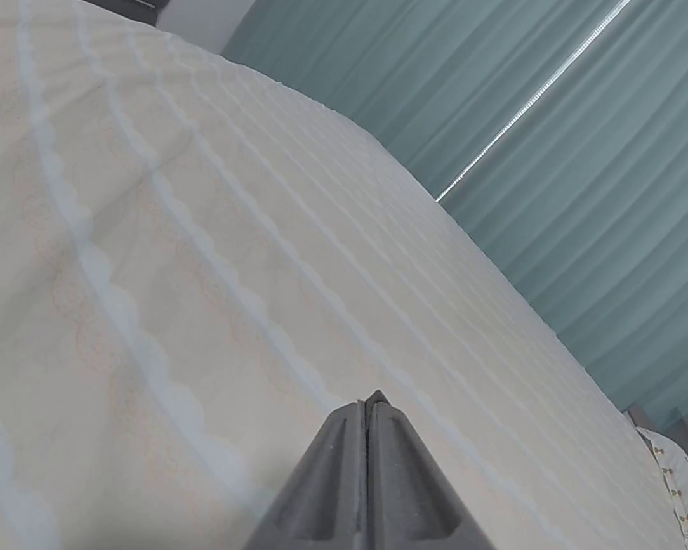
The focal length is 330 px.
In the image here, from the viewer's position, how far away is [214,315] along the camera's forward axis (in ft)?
0.604

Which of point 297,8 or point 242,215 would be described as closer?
point 242,215

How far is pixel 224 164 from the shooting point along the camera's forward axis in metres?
0.298

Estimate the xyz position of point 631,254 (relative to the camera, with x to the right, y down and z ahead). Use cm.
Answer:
(116.6, -5.8, 105.5)

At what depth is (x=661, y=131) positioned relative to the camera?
88.1 centimetres

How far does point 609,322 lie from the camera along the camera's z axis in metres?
1.157

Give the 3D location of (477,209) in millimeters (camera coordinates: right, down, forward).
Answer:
(570, -275, 1321)

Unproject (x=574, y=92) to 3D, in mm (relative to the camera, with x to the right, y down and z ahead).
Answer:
(924, -723, 1019)

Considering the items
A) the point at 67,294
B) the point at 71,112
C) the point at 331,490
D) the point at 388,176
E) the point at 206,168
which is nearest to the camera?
the point at 331,490

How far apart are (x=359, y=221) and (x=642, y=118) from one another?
136.1cm

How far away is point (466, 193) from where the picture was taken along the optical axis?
1328 mm

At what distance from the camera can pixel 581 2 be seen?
0.881 meters

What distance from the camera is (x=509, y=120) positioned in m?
1.176

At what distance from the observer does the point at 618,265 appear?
1.092 meters

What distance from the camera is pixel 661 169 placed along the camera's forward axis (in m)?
0.922

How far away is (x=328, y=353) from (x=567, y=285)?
136.6 centimetres

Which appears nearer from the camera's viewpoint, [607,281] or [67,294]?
[67,294]

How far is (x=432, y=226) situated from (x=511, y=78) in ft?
3.115

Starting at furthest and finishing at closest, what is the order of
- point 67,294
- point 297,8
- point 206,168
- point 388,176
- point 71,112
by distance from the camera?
point 297,8, point 388,176, point 206,168, point 71,112, point 67,294

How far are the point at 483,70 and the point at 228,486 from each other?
5.106 feet

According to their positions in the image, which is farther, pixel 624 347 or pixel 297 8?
pixel 297 8

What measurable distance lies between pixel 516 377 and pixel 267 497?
1.362ft

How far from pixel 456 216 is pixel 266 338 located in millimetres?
1320
